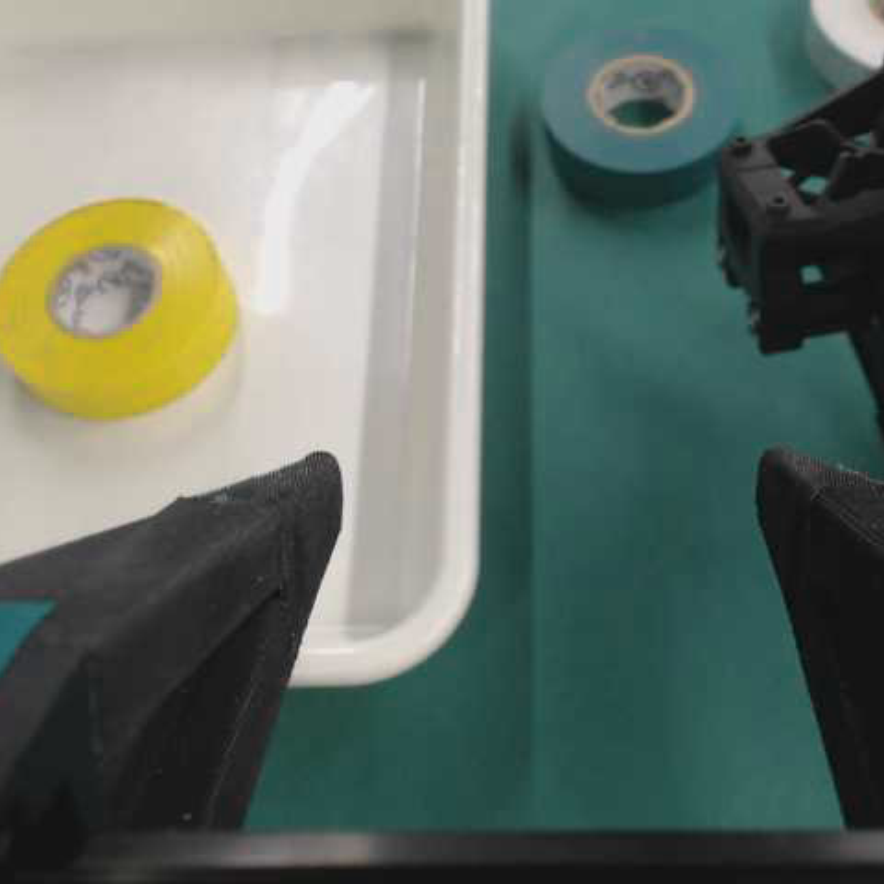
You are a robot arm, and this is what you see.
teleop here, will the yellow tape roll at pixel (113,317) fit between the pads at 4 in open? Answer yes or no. Yes
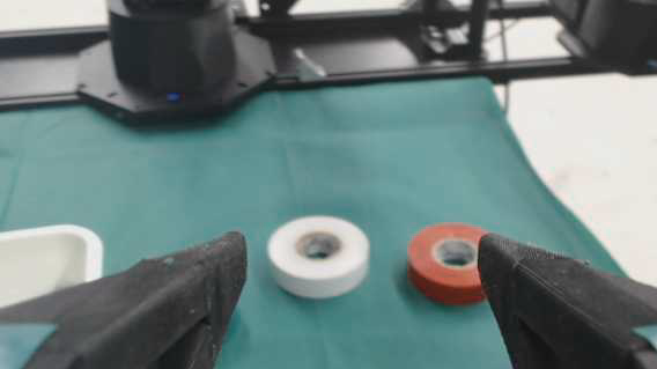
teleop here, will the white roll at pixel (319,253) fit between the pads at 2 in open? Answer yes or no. No
